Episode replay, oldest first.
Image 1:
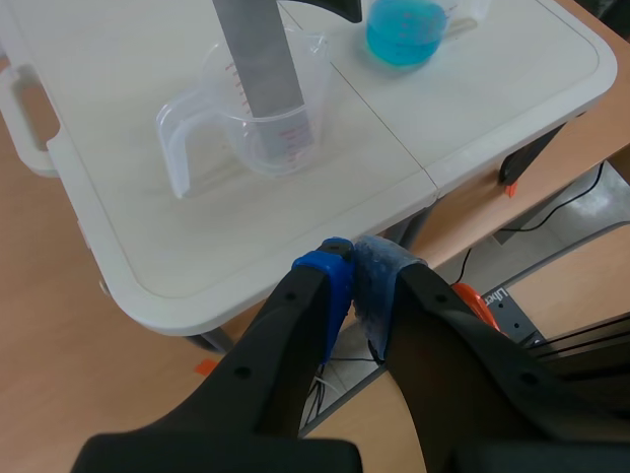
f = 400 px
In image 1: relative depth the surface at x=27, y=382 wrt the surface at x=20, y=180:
-11 centimetres
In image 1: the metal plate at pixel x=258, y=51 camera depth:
30 centimetres
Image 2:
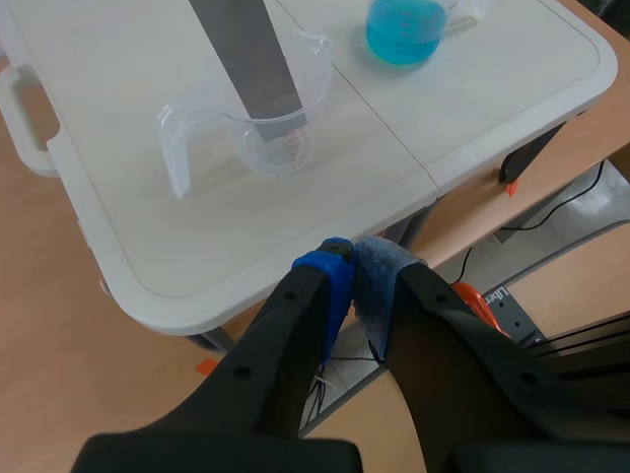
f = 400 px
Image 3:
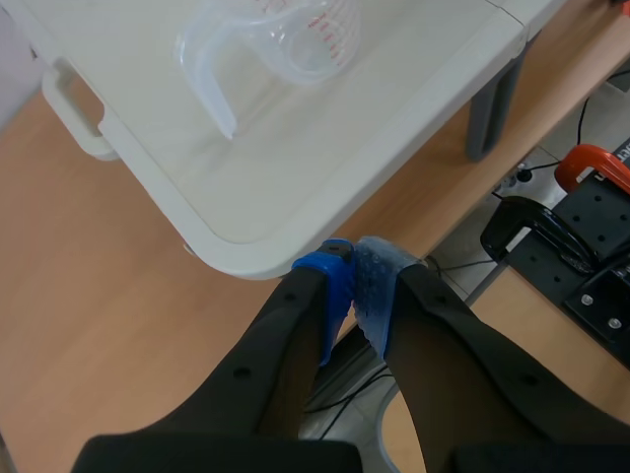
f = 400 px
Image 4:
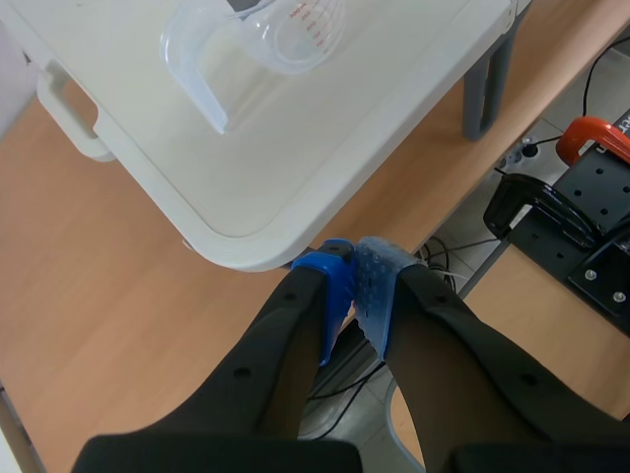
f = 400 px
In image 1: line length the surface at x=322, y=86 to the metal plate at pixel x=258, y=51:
5 centimetres
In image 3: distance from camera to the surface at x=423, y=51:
28 centimetres
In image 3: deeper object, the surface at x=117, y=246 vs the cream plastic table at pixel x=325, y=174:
The surface at x=117, y=246
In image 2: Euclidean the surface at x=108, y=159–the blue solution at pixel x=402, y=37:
29 centimetres
